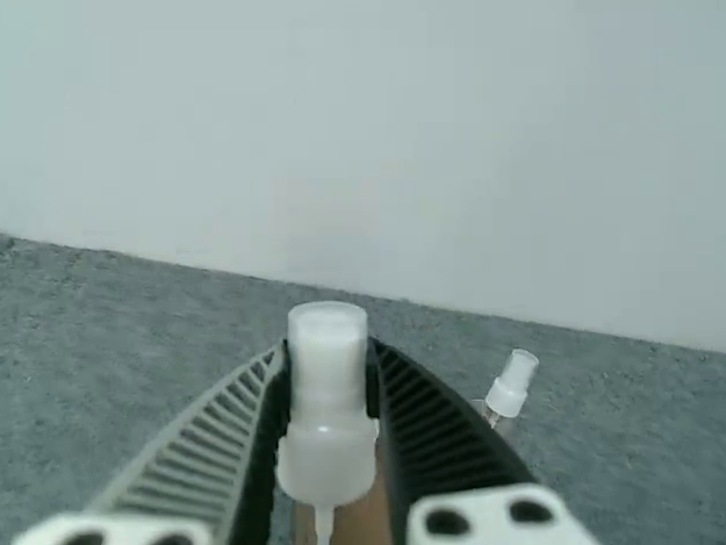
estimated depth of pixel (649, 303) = 73.8 centimeters
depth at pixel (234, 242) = 64.6 centimeters
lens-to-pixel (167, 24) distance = 49.0 centimeters
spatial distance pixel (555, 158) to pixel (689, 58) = 15.2 centimeters
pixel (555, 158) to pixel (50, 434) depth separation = 20.8 centimeters
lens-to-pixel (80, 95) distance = 52.7 centimeters
